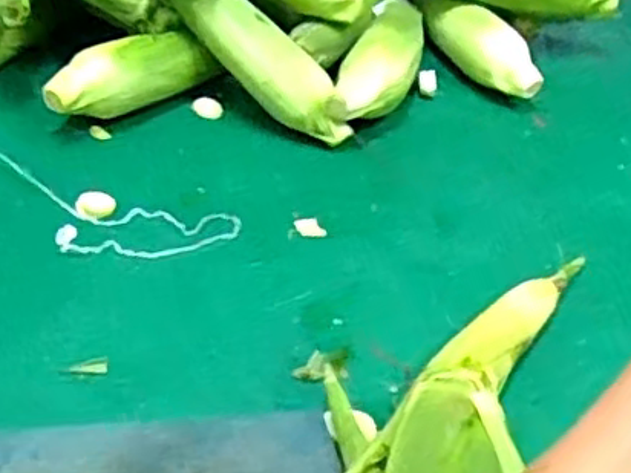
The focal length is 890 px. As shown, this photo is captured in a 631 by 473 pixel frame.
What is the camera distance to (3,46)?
2.583 feet

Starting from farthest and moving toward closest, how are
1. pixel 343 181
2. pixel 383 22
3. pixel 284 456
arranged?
pixel 383 22 → pixel 343 181 → pixel 284 456

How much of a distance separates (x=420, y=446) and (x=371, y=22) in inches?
19.09

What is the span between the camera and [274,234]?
664 mm

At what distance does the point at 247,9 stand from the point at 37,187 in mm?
242

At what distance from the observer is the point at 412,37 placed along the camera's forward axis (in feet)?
2.733

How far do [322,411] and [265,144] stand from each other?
28.6cm

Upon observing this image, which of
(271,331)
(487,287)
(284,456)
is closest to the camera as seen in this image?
(284,456)

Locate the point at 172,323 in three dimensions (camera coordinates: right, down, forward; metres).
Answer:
(-0.095, 0.058, 0.587)

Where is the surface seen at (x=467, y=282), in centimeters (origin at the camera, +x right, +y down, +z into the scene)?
(10.7, 3.2, 66.1)

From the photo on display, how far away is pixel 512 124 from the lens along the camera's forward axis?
32.79 inches

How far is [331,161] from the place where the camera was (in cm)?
74.7

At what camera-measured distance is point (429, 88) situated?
848 millimetres

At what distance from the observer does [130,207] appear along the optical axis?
2.166ft

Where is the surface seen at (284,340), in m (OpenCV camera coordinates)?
(-0.021, 0.067, 0.586)

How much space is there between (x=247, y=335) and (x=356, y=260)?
0.114 metres

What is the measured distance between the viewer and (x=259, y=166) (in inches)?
28.50

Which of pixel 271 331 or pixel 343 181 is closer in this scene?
pixel 271 331

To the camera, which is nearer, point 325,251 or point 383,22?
point 325,251

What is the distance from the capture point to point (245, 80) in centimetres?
76.3

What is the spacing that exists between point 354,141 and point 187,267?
0.213m

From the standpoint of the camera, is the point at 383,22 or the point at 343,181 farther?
the point at 383,22

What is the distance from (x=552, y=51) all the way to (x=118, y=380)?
612 millimetres
